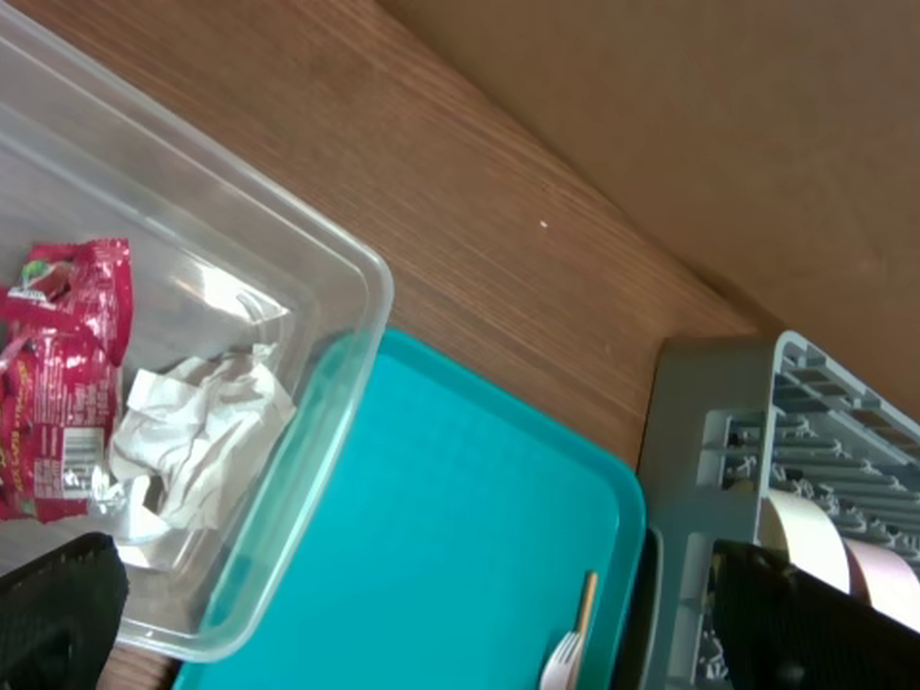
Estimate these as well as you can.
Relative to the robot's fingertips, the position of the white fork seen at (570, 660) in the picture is lower.
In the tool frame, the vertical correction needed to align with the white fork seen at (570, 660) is 328 millimetres down.
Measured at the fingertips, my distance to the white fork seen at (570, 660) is 415 millimetres.
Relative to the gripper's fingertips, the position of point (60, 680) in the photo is lower.
